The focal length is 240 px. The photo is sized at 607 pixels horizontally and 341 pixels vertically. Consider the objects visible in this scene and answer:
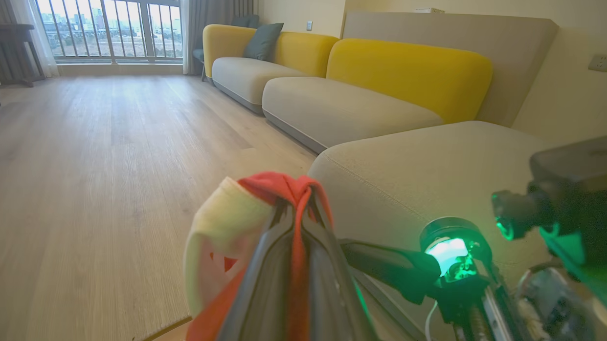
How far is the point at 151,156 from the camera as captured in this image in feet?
4.272

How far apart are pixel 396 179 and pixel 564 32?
6.138ft

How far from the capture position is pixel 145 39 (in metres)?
3.339

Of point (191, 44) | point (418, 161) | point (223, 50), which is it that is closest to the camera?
point (418, 161)

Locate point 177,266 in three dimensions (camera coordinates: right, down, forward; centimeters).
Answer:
(-38.4, 29.3, 73.2)

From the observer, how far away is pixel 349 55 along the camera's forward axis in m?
1.961

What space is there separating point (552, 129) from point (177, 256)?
2.278m

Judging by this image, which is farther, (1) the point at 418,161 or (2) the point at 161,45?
(2) the point at 161,45

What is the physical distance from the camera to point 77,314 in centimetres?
57.5

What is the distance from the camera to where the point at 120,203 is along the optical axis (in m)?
0.942

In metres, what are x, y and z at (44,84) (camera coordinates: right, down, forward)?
(-2.753, -0.916, 2.391)

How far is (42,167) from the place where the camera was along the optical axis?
1.100 metres

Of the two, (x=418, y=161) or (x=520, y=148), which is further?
(x=520, y=148)

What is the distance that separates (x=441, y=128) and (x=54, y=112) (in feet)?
8.507

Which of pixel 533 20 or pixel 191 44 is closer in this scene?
pixel 533 20

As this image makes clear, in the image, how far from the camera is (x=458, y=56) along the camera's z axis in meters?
1.489

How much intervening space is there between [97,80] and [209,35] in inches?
56.01

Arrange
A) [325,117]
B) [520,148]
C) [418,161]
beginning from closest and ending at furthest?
[418,161] < [520,148] < [325,117]

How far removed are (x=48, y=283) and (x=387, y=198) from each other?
931 millimetres

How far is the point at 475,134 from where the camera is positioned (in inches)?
37.17

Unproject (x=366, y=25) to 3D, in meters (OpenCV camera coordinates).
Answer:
(0.610, -1.420, 2.276)

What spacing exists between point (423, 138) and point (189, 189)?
3.224 feet

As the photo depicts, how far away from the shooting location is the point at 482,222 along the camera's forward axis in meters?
0.447
